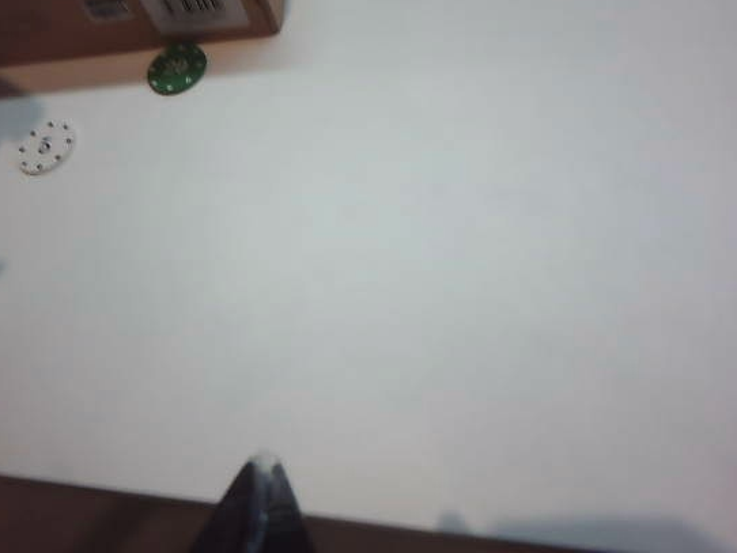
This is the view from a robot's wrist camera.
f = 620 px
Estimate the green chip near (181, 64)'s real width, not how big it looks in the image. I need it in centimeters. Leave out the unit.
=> 3.8
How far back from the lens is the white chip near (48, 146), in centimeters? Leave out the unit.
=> 37.8
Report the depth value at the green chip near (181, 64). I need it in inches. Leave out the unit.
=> 15.1
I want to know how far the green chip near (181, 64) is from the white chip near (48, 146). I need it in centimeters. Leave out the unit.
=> 9.5
